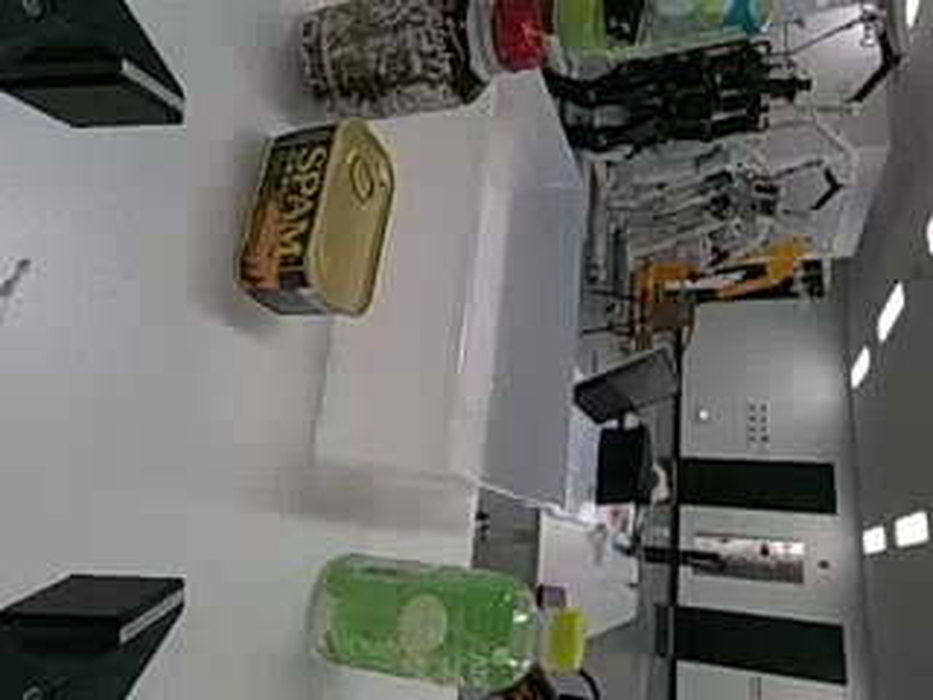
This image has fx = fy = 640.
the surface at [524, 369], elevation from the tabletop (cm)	3.9
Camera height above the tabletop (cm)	22.8
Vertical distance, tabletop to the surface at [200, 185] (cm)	0.0
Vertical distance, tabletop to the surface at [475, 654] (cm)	10.2
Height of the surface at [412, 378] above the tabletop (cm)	6.0
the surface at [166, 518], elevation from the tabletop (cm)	0.0
